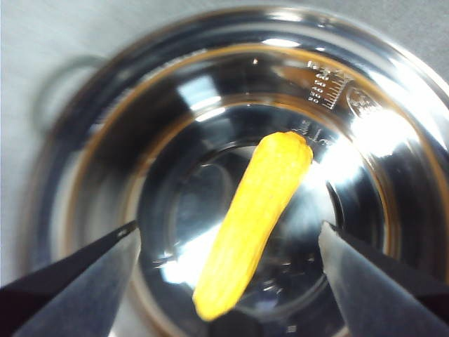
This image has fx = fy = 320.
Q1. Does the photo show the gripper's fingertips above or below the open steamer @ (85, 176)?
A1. Below

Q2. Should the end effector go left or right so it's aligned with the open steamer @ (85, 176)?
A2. Left

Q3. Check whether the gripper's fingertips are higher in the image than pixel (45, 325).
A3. Yes

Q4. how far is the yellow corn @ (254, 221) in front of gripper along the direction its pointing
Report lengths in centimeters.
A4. Approx. 5.9 centimeters

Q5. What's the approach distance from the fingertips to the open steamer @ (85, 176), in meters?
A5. Approx. 0.059 meters

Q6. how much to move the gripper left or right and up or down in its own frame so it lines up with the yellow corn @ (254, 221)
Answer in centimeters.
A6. Right by 1.6 centimeters / down by 3.2 centimeters

